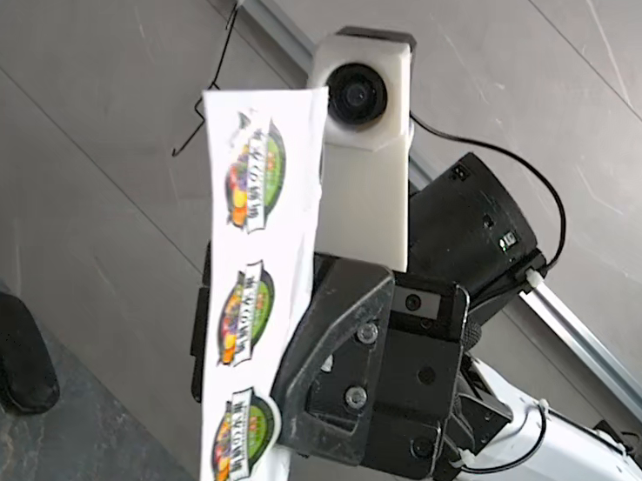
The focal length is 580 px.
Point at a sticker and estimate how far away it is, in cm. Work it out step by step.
Pixel: (244, 318)
Edges: (227, 364), (262, 266)
Size in pixels = √((262 − 227)² + (364 − 266)²) = 104 px
Actual size ≈ 2.2 cm
Depth = focal length × actual size ÷ size in pixels = 580 × 2.2 ÷ 104 = 12.3 cm
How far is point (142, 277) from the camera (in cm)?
81.5
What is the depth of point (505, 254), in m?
0.286
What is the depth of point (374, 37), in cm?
19.7
